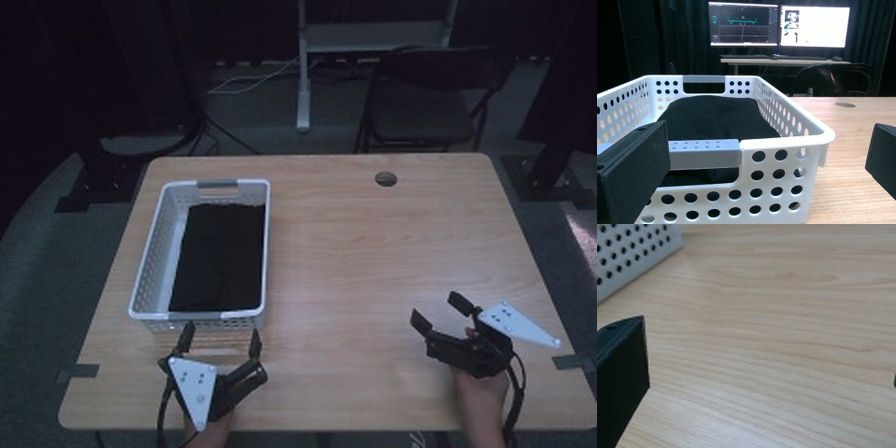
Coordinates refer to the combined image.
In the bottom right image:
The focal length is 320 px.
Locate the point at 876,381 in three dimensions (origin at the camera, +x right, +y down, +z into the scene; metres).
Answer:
(0.072, 0.025, 0.180)

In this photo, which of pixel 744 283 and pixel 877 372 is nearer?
pixel 877 372

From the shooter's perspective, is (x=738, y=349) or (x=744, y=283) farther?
(x=744, y=283)

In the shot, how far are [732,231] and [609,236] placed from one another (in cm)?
18.6

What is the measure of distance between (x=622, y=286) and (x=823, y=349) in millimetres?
252

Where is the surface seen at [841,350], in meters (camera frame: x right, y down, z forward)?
(0.060, 0.009, 0.206)

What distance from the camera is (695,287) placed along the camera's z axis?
0.327 meters

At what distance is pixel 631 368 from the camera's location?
8.6 centimetres

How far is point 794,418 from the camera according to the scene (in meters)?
0.171

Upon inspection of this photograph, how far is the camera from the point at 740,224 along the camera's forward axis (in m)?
0.481

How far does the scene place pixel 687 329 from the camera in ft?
0.864

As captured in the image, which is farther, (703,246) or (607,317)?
(703,246)

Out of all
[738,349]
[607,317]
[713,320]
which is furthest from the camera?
[607,317]

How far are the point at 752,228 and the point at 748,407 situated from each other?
330mm

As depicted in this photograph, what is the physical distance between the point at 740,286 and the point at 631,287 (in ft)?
0.448

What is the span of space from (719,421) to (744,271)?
19.5cm

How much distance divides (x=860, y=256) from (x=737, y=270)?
126 mm

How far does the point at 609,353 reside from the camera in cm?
7.4

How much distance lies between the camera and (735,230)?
46.2 centimetres

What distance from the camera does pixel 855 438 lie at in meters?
0.155

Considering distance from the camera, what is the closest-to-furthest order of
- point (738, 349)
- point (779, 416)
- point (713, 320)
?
point (779, 416), point (738, 349), point (713, 320)

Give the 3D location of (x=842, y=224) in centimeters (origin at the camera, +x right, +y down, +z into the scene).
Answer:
(11.9, -13.9, 39.2)

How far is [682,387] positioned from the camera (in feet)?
0.680
